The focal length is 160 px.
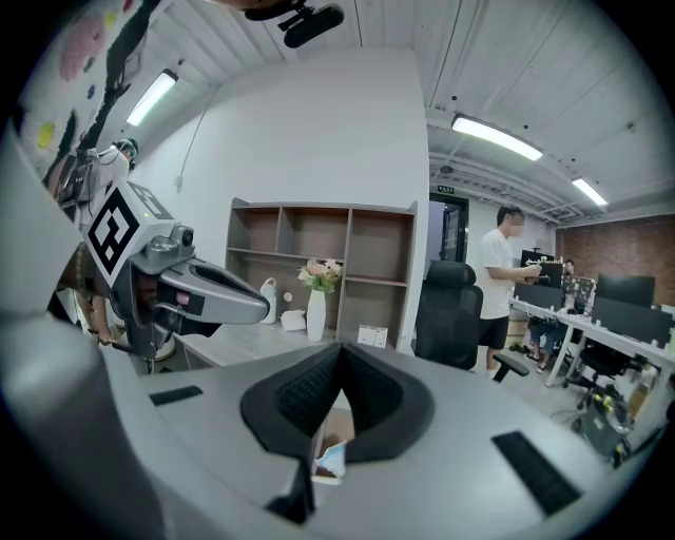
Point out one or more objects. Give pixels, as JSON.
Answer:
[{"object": "person", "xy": [504, 284]}]

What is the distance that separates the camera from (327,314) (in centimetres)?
74.2

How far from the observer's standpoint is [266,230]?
2.606 ft

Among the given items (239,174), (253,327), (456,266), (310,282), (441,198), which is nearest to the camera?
(310,282)

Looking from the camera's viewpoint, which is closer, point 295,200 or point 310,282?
point 310,282

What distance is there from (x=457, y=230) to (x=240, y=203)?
4156 mm

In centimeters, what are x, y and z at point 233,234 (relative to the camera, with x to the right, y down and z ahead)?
(-57.2, -17.0, 73.7)

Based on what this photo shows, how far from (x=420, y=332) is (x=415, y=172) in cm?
90.7

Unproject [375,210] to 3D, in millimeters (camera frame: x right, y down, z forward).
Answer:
(133, -219, 590)

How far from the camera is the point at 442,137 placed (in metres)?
1.641

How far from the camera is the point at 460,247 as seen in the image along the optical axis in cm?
318.1

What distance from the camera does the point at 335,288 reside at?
0.730 metres

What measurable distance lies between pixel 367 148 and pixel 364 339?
2.847ft

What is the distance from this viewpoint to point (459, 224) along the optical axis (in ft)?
10.604

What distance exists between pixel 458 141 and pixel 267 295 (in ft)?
9.260

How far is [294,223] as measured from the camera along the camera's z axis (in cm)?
76.5

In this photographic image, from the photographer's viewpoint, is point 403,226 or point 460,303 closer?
point 403,226

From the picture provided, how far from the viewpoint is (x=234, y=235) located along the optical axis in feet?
2.440
